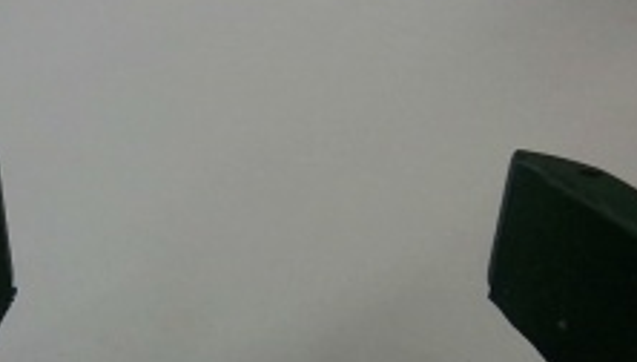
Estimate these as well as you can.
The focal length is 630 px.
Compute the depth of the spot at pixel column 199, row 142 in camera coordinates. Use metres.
Estimated at 0.232 m.

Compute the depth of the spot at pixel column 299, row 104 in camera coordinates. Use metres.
Estimated at 0.250 m.

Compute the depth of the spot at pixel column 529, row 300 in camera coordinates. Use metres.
Estimated at 0.102 m.

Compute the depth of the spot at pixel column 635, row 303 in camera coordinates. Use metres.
Estimated at 0.085 m.

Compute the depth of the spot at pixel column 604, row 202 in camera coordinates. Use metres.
Estimated at 0.091 m.

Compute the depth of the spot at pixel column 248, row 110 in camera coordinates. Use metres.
Estimated at 0.246 m.

